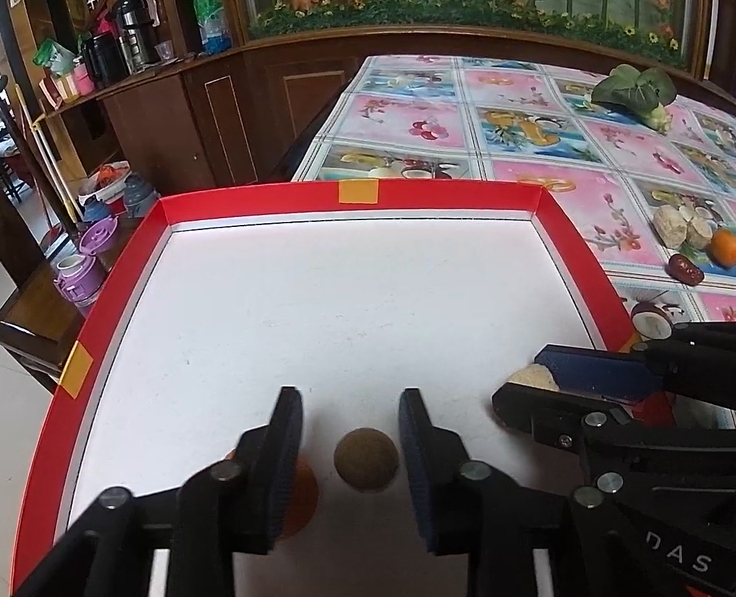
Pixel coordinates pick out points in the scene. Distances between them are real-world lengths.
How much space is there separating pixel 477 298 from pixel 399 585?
0.138m

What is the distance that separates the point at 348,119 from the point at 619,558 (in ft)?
1.307

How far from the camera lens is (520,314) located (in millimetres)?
184

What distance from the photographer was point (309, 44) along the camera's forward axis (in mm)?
1082

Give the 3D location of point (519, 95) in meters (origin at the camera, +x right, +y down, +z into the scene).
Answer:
(0.210, -0.277, 0.441)

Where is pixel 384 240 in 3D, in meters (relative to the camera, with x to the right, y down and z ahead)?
(0.010, -0.034, 0.224)

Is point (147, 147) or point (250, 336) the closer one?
point (250, 336)

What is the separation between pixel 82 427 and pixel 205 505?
118mm

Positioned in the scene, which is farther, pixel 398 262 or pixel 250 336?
pixel 398 262

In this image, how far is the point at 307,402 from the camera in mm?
153

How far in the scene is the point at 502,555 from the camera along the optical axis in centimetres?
5.4

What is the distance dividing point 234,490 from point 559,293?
0.609 ft

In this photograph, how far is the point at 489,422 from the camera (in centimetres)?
14.4

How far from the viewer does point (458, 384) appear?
0.516 feet

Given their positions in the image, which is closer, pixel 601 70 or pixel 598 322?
pixel 598 322

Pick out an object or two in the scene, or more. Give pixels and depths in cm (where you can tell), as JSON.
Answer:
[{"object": "small round brown fruit", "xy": [365, 460], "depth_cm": 13.3}, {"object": "orange fruit", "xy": [303, 490], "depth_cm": 12.2}, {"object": "red-rimmed white tray", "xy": [354, 206], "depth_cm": 23.5}, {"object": "dark red date", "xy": [686, 269]}, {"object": "flowered tablecloth", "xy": [540, 128], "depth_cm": 36.1}, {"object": "leafy green vegetable", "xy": [633, 88], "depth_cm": 37.6}]

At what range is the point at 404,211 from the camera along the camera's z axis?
234 millimetres

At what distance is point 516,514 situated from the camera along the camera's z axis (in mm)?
65
